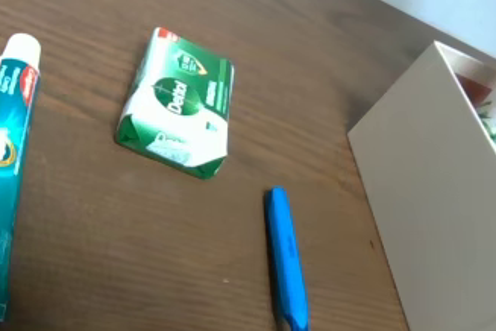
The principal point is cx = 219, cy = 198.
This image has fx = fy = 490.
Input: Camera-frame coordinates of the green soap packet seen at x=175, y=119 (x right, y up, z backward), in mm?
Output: (-24, 41, -255)
